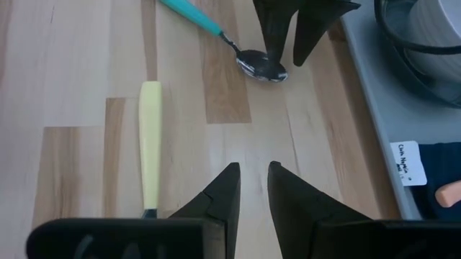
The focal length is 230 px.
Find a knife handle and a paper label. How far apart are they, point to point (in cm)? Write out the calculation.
Knife handle: pixel (150, 140), depth ≈ 19.5 cm
Paper label: pixel (407, 162), depth ≈ 26.1 cm
Gap across the image ≈ 26.8 cm
Depth gap = 26.1 - 19.5 = 6.6 cm
Total distance = √(gap across the image² + depth gap²) = √(26.8² + 6.6²) = 27.6 cm
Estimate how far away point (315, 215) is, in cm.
6.1
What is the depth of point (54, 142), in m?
0.181
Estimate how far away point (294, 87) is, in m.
0.268
